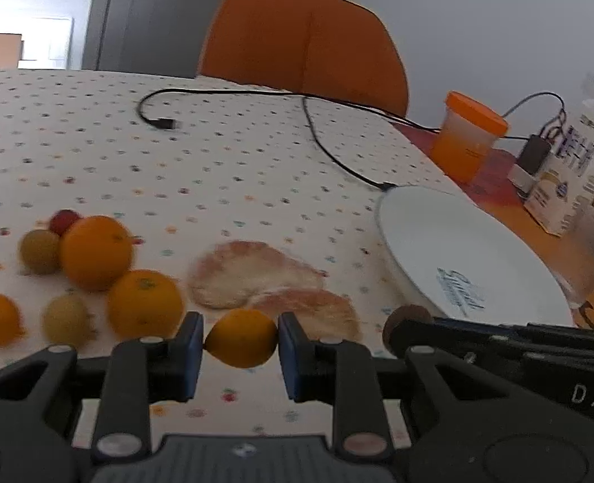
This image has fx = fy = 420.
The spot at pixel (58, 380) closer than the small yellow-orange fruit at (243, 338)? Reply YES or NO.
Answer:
YES
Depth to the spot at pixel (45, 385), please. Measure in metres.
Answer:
0.070m
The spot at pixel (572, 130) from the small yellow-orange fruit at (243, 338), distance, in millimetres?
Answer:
628mm
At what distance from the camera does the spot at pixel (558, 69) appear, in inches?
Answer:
31.9in
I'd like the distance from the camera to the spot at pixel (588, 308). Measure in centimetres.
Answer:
44.0cm
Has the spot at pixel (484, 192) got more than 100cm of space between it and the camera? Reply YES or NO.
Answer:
NO
